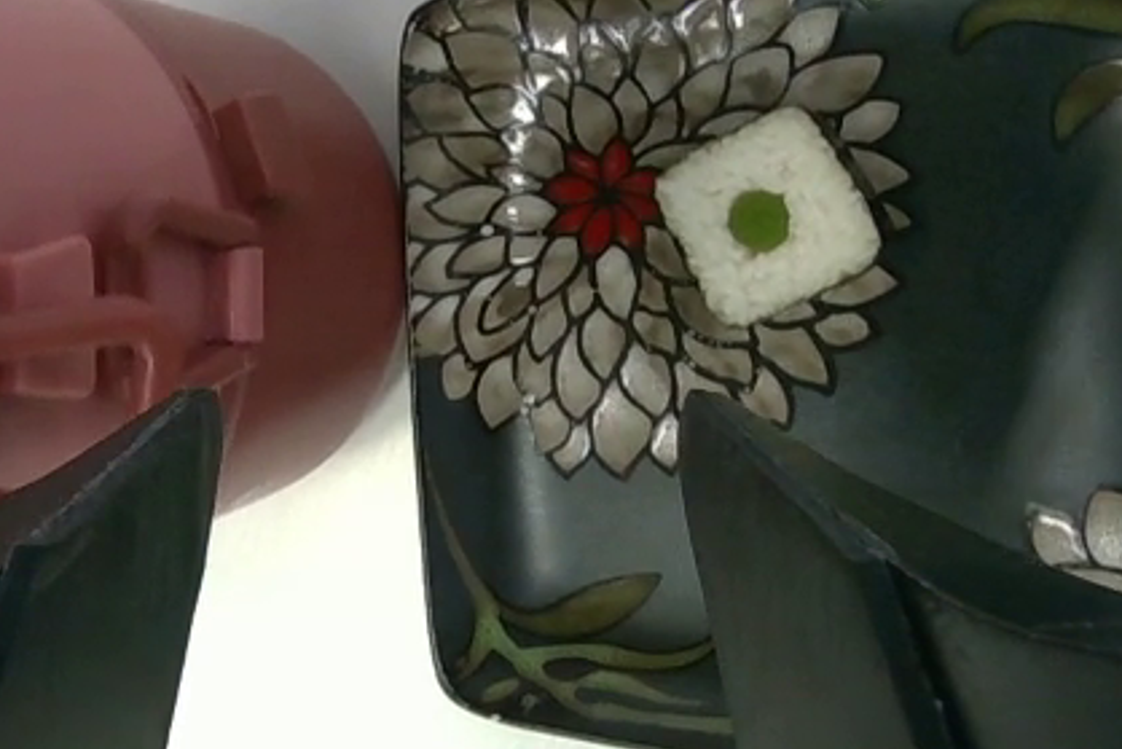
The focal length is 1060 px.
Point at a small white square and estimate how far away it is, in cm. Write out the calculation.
Position in the image: (779, 162)
Opposite edges: (686, 257), (849, 175)
Size in the image = sqrt((849 - 686)**2 + (257 - 175)**2) = 182 px
True size ~ 3.9 cm
Depth = focal length * true size / size in the image = 1060 * 3.9 / 182 = 22.7 cm
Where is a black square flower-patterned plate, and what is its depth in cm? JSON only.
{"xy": [1048, 79], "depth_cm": 22.1}
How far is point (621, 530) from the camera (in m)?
0.274
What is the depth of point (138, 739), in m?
0.114
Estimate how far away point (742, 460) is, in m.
0.119
